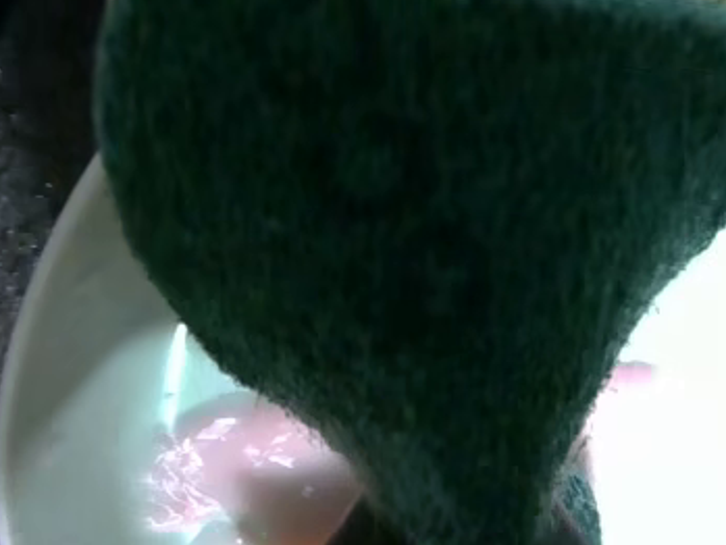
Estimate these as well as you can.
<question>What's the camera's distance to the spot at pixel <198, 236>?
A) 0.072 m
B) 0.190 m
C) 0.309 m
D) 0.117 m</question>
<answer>A</answer>
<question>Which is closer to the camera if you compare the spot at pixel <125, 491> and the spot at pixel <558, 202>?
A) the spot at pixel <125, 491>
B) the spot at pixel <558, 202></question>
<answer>B</answer>
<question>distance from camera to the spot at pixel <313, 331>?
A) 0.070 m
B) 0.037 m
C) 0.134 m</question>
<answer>A</answer>
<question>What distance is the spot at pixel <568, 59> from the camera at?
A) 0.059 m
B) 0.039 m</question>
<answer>A</answer>
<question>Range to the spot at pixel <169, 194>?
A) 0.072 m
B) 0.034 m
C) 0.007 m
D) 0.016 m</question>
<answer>A</answer>
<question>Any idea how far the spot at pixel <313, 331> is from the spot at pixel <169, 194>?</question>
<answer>0.020 m.</answer>
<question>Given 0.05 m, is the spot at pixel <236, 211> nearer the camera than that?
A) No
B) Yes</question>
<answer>A</answer>
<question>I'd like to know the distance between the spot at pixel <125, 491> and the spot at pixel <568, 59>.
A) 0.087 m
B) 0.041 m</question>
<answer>A</answer>
